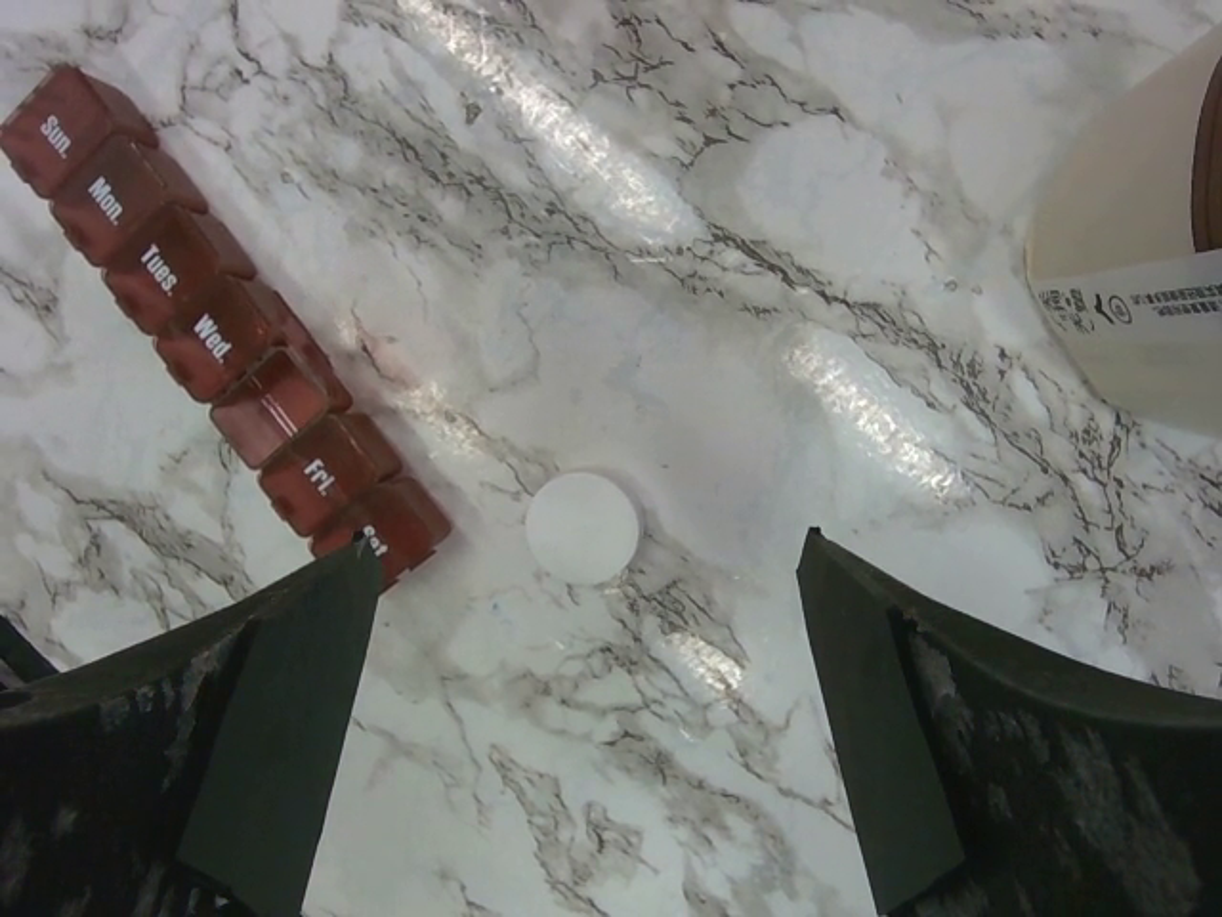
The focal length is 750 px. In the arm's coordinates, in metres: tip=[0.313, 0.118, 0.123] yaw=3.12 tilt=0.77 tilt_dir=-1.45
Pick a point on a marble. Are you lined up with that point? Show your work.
Marble: pixel (690, 249)
Where the gripper would land, going straight down: (640, 486)
Error right in the image ≈ 0.016 m
Error up in the image ≈ 0.077 m
Image right, in the arm's axes = (cos(yaw), sin(yaw)) = (cos(3.12), sin(3.12)) = (-1.000, 0.022)
Image up, in the arm's axes = (-sin(yaw), cos(yaw)) = (-0.022, -1.000)
Move = error right × image right + error up × image up = 0.016 × (-1.000, 0.022) + 0.077 × (-0.022, -1.000) = (-0.018, -0.077) m
Target = tip + move = (0.313, 0.118) + (-0.018, -0.077) = (0.295, 0.041) m
Length of the move = √((-0.018)² + (-0.077)²) = 0.079 m
Lined up (within 0.02 m)? 0.079 ≥ 0.02, so no
